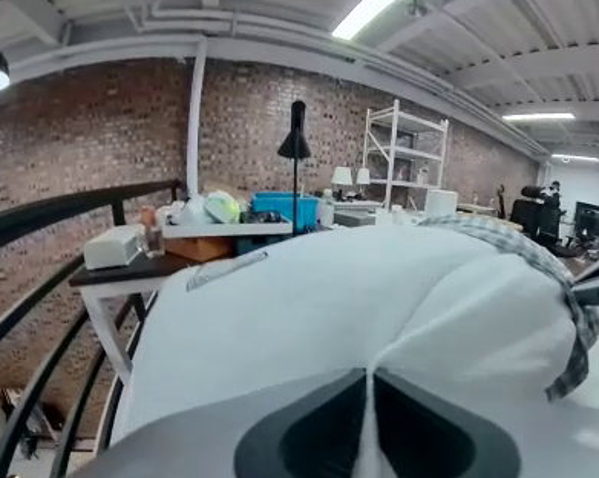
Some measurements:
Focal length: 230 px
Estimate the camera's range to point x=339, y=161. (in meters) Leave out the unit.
3.03
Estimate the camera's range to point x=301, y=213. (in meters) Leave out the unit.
1.10
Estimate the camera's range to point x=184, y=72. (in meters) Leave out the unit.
2.34
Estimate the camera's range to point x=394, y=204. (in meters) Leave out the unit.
3.37
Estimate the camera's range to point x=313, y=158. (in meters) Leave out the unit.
2.94
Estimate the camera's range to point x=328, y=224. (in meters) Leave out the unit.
1.18
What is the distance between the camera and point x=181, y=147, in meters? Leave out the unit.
2.54
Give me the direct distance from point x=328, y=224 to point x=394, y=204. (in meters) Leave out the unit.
2.59
